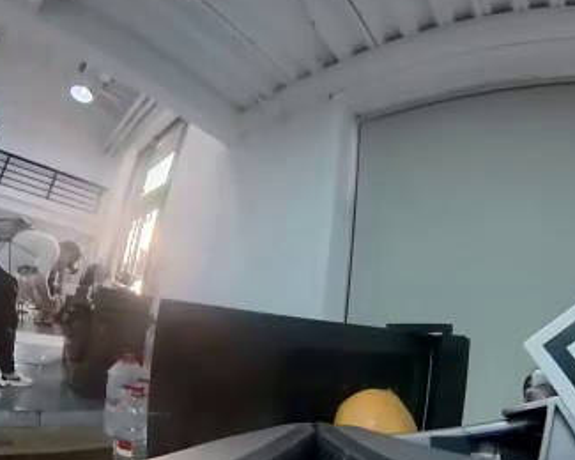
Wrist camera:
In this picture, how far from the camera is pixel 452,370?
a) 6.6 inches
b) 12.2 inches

b

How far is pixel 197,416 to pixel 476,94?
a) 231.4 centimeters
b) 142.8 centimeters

a

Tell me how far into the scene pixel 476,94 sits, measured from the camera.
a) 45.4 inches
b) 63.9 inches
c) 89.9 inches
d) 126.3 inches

b

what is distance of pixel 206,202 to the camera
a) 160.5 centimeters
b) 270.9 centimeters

b

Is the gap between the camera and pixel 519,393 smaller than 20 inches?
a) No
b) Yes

a

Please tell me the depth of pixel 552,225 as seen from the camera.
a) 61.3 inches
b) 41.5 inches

b

